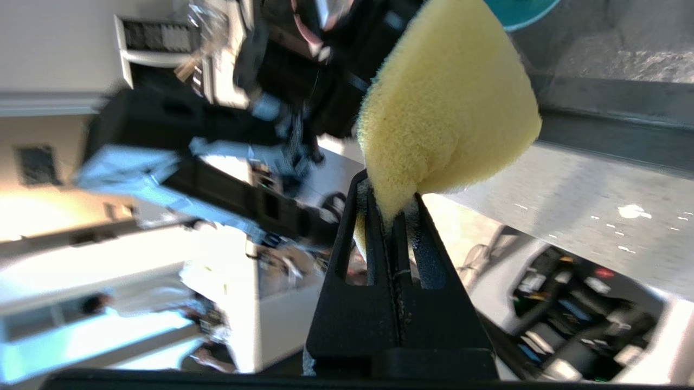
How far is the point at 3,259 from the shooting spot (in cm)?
240.7

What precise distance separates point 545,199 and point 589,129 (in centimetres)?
13.3

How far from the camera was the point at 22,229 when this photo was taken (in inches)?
95.83

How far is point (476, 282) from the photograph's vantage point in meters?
1.272

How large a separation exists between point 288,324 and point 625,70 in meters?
1.930

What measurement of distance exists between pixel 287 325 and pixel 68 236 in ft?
6.287

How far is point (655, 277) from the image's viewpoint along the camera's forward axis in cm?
30.9

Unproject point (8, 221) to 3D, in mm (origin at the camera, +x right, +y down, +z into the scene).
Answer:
(-2360, 152, 2386)

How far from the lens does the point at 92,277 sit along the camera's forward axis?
106.70 inches

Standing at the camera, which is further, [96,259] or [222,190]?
[96,259]

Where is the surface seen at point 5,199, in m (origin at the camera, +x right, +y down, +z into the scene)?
(-2.349, -0.001, 2.352)

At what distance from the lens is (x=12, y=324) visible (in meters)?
3.673

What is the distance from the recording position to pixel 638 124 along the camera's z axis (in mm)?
448

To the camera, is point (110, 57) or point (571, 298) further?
point (110, 57)

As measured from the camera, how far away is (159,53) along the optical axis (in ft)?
3.872

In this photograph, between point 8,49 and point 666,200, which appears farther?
point 8,49

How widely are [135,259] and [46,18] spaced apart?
212.8 centimetres

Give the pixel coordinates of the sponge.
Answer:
[444, 102]
